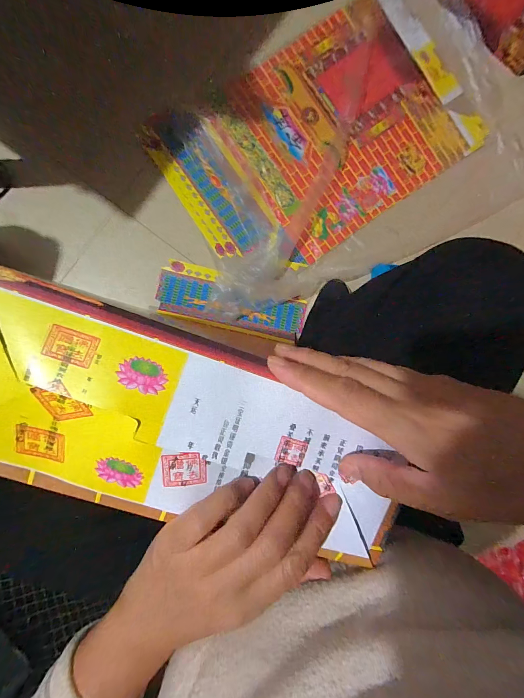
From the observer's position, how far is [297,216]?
0.721 meters

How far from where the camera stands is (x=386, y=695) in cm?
15.9

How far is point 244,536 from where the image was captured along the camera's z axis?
0.166 m

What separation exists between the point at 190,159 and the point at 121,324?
2.190ft

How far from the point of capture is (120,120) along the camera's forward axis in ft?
2.135

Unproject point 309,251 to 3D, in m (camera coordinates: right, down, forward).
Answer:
(0.109, -0.227, 0.733)

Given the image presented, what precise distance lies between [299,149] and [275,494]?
789mm

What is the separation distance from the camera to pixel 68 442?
0.602ft

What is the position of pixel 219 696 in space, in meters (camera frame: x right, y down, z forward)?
(-0.027, 0.218, 0.185)

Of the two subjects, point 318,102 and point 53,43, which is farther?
point 318,102

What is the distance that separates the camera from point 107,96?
0.629 metres

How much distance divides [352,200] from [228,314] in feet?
1.346

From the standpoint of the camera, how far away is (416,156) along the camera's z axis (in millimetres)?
772

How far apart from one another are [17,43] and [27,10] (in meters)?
0.054

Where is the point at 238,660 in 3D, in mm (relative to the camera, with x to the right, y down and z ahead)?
(-16, 204, 195)

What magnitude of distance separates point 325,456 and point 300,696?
0.423 feet

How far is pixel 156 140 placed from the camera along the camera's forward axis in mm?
681

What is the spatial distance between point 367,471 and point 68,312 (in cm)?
20.8

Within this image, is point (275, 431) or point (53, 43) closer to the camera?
point (275, 431)

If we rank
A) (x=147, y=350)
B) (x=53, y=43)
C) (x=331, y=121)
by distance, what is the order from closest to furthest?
(x=147, y=350)
(x=53, y=43)
(x=331, y=121)

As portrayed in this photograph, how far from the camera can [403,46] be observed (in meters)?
0.774

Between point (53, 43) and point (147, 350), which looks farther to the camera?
point (53, 43)

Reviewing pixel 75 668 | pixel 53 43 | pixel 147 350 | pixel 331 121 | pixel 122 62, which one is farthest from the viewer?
pixel 331 121
